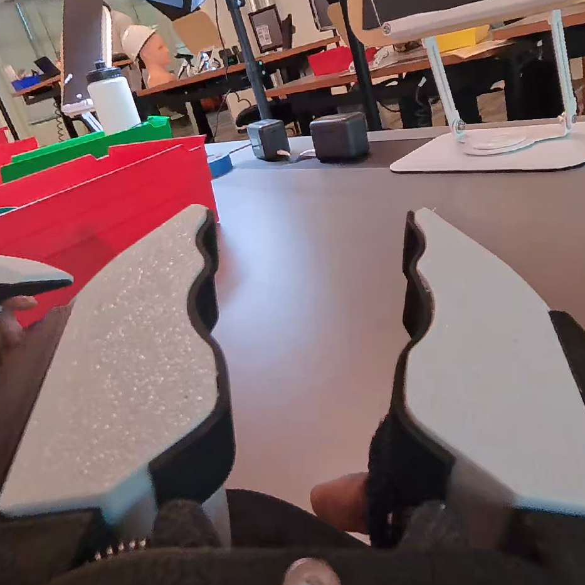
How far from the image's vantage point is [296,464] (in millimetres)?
238

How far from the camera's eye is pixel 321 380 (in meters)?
0.285

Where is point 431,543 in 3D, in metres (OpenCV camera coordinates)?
(0.016, 0.028, 0.060)

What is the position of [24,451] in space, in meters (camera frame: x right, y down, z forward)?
(-0.035, 0.020, 0.071)

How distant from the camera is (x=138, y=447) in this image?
71 millimetres

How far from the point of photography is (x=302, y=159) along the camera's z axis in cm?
78.7

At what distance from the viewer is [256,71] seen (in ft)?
3.500

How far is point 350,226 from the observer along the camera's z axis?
18.85 inches

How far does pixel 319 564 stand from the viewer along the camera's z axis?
0.056m

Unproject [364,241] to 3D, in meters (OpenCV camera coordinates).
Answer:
(0.064, -0.048, 0.438)

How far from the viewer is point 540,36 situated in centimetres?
156.8

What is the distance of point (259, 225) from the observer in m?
0.555
